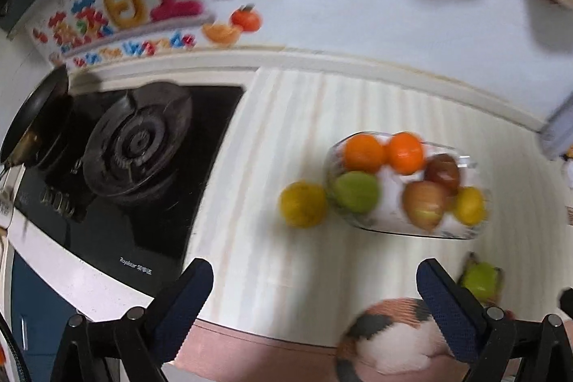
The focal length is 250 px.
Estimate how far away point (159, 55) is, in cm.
44.4
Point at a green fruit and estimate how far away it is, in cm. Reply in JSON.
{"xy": [355, 191], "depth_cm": 30.1}
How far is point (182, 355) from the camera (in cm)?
24.9
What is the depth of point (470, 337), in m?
0.058
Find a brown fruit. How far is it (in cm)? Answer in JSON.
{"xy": [423, 198], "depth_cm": 29.2}
